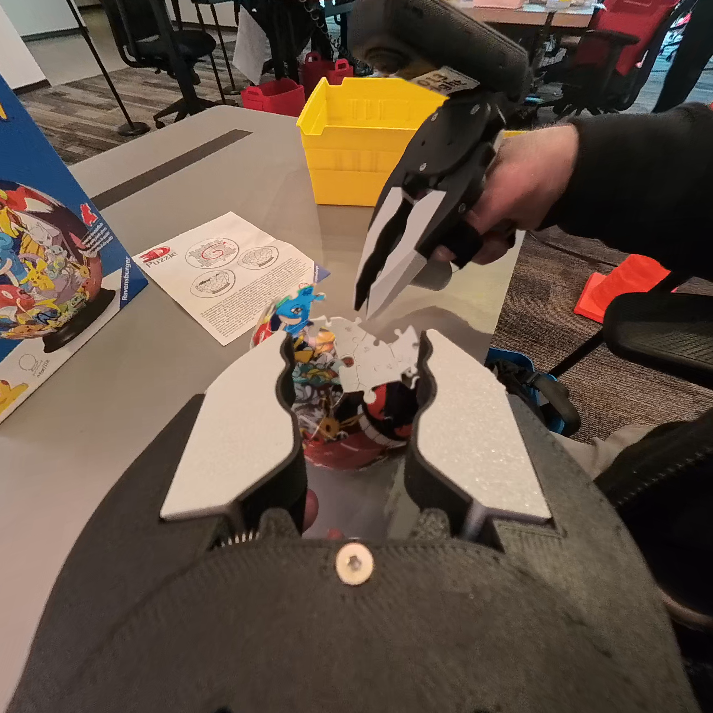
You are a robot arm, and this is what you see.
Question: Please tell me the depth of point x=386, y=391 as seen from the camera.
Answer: It's 14.1 cm away.

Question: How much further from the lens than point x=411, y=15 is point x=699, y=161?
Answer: That's about 5.5 cm.

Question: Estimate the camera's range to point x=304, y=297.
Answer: Roughly 15.5 cm from the viewpoint.

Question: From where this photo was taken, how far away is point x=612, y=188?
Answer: 22.0 cm from the camera.

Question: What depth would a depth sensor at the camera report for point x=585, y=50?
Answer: Its depth is about 162.7 cm.

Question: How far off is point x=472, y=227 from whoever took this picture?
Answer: It's 21.3 cm away.

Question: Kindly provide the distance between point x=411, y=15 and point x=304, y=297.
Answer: Estimated: 14.9 cm.

